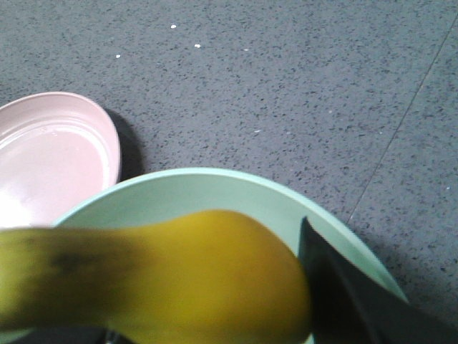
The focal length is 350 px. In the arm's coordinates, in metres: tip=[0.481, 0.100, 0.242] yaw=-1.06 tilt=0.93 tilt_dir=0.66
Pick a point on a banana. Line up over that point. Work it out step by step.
Banana: at (202, 277)
Spot straight below the gripper: (235, 260)
Gap right in the image ≈ 0.002 m
Gap up in the image ≈ -0.016 m
Image right, in the arm's axes = (cos(yaw), sin(yaw)) = (cos(-1.06), sin(-1.06)) = (0.489, -0.872)
Image up, in the arm's axes = (-sin(yaw), cos(yaw)) = (0.872, 0.489)
Move = gap right × image right + gap up × image up = 0.002 × (0.489, -0.872) + (-0.016) × (0.872, 0.489) = (-0.013, -0.010) m
New position = tip + move = (0.481, 0.100) + (-0.013, -0.010) = (0.468, 0.090) m
Distance to move = √((-0.013)² + (-0.010)²) = 0.016 m
Lined up already (within 0.02 m)? 0.016 < 0.02, so yes
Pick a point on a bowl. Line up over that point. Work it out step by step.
Bowl: at (164, 195)
Spot straight below the gripper: (235, 260)
Gap right in the image ≈ -0.046 m
Gap up in the image ≈ 0.050 m
Image right, in the arm's axes = (cos(yaw), sin(yaw)) = (cos(-1.06), sin(-1.06)) = (0.489, -0.872)
Image up, in the arm's axes = (-sin(yaw), cos(yaw)) = (0.872, 0.489)
Move = gap right × image right + gap up × image up = -0.046 × (0.489, -0.872) + 0.050 × (0.872, 0.489) = (0.021, 0.065) m
New position = tip + move = (0.481, 0.100) + (0.021, 0.065) = (0.502, 0.165) m
Distance to move = √(0.021² + 0.065²) = 0.068 m
Lined up already (within 0.02 m)? 0.068 ≥ 0.02, so no
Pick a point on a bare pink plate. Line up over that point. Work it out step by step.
Bare pink plate: at (61, 150)
Spot straight below the gripper: (235, 260)
Gap right in the image ≈ -0.179 m
Gap up in the image ≈ 0.145 m
Image right, in the arm's axes = (cos(yaw), sin(yaw)) = (cos(-1.06), sin(-1.06)) = (0.489, -0.872)
Image up, in the arm's axes = (-sin(yaw), cos(yaw)) = (0.872, 0.489)
Move = gap right × image right + gap up × image up = -0.179 × (0.489, -0.872) + 0.145 × (0.872, 0.489) = (0.039, 0.227) m
New position = tip + move = (0.481, 0.100) + (0.039, 0.227) = (0.520, 0.327) m
Distance to move = √(0.039² + 0.227²) = 0.230 m
Lined up already (within 0.02 m)? 0.230 ≥ 0.02, so no
